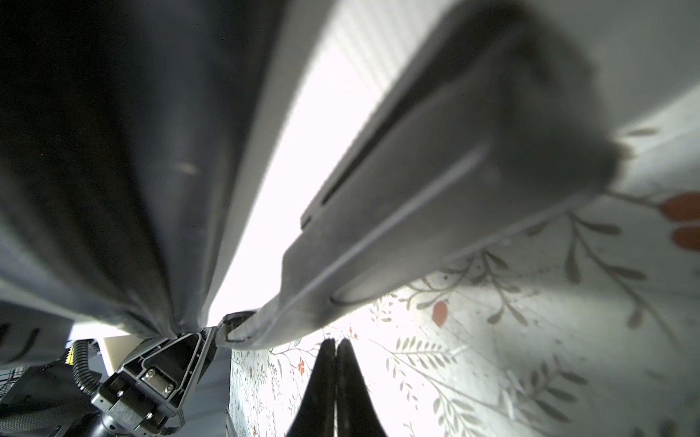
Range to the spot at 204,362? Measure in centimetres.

around 27.4 centimetres

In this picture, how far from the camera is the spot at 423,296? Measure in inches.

around 4.6 inches

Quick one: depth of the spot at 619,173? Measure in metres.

around 0.064 metres

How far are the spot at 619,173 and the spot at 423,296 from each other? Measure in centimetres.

around 7.8 centimetres

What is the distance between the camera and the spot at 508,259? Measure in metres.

around 0.086 metres

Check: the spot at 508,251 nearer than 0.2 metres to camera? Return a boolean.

true

